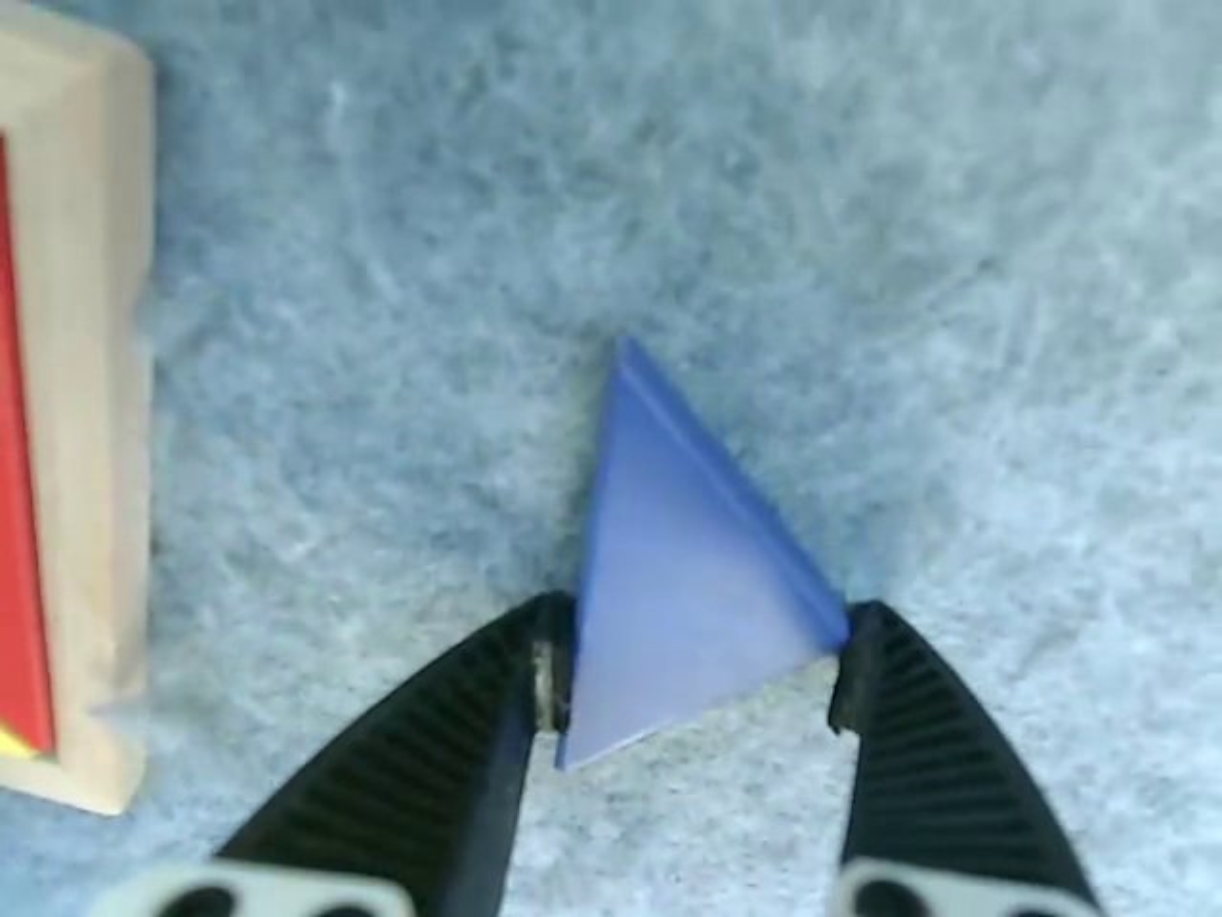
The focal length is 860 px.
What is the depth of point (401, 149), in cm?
8.8
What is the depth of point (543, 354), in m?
0.099
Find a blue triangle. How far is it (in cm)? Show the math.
Pixel: (688, 553)
Opposite edges: (585, 551), (826, 579)
Size in pixels = √((826 - 585)² + (579 - 551)²) = 243 px
True size ≈ 3.0 cm
Distance from the camera = focal length × true size / size in pixels = 860 × 3.0 / 243 = 10.6 cm
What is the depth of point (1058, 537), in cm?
10.4
